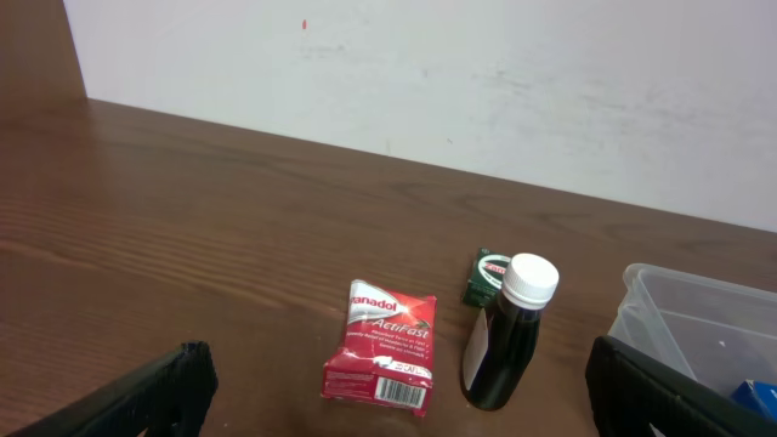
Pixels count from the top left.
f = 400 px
Question: Swinging the camera left or right: which one points it more away from the container seen at column 697, row 321?
Answer: left

Question: Splitting the image down the middle and listing items per half, on which half's list, left or right, does the container seen at column 697, row 321 appear?
Answer: right

